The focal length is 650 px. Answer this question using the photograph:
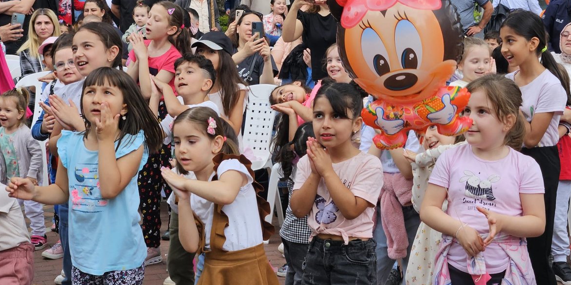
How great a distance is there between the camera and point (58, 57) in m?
4.12

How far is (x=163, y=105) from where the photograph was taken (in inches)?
198

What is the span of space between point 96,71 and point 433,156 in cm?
175

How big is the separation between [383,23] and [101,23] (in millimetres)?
2188

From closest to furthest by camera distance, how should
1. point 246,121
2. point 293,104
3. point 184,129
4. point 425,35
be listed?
point 425,35 → point 184,129 → point 293,104 → point 246,121

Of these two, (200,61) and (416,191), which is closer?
(416,191)

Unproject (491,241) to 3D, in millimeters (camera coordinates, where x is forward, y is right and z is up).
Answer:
(2797, 883, -424)

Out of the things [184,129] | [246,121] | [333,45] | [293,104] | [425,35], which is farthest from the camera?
[246,121]

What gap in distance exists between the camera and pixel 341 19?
273 cm

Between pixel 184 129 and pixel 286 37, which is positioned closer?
pixel 184 129

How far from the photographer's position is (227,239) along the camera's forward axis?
299cm

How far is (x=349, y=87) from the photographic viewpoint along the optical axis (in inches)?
123

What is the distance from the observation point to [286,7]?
912 cm

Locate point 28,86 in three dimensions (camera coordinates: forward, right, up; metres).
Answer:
(6.47, -2.54, 0.56)

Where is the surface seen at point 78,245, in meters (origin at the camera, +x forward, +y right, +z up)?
(3.16, -1.00, -0.50)

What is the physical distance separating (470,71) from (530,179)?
5.54ft

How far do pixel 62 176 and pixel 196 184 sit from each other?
0.89 m

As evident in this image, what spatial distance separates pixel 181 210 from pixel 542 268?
2.07 metres

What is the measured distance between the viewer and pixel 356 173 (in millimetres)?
3085

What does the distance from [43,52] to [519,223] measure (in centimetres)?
458

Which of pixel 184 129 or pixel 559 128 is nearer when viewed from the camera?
pixel 184 129

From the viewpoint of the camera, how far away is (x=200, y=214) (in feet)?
10.3

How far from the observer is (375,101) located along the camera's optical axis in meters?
2.81
